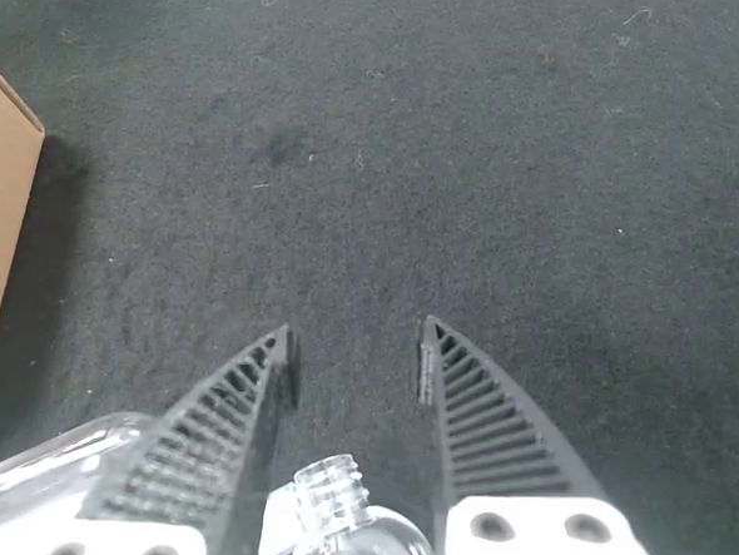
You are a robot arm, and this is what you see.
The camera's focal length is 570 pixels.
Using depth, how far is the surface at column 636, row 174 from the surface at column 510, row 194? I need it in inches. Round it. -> about 2 in
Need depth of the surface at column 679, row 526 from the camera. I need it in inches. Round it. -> about 7 in
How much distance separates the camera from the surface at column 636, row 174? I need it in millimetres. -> about 224 mm
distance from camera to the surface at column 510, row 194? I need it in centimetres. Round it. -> about 23 cm
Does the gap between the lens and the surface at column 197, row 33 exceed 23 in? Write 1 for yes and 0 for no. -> 0
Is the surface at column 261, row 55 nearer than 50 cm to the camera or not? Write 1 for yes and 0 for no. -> 1
